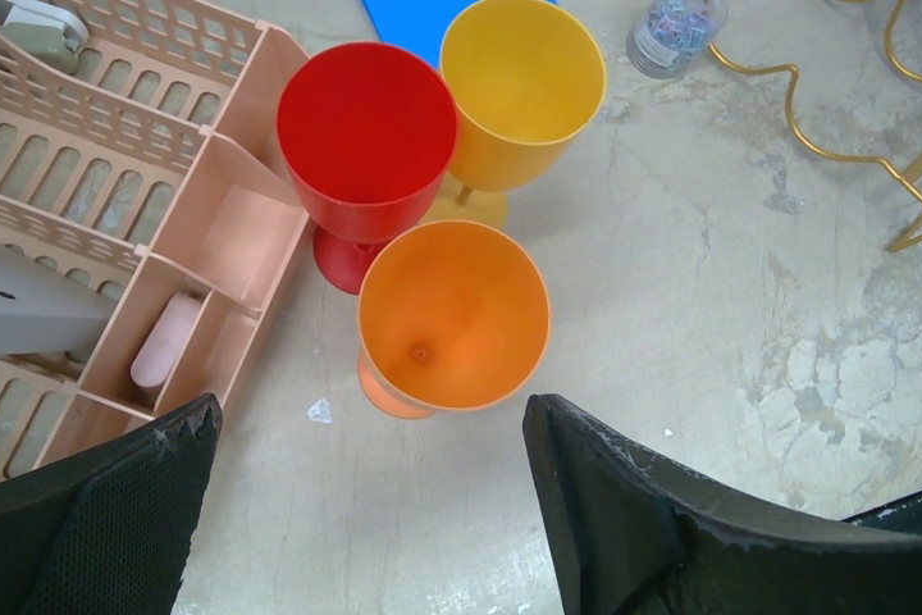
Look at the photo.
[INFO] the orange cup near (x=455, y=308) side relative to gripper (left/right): Right
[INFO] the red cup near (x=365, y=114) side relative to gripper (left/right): Left
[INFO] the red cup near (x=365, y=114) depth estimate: 27.6cm
